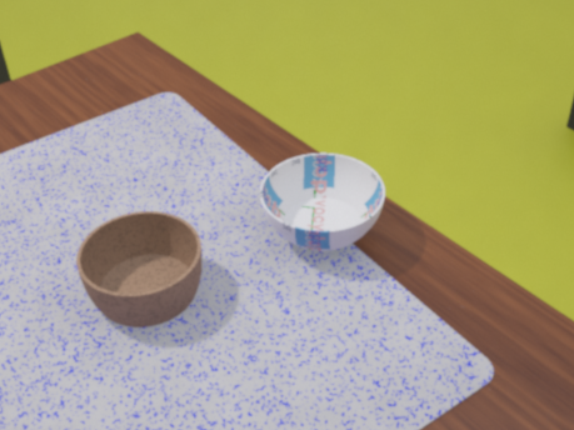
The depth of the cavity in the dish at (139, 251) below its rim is 4 cm.
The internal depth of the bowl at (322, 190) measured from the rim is 4 cm.
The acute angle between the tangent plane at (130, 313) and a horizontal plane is 81°.
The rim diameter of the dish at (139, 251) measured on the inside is 9 cm.
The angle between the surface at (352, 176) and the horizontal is 69°.
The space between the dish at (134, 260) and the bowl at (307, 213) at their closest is 6 cm.
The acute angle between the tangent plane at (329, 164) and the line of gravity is 12°.
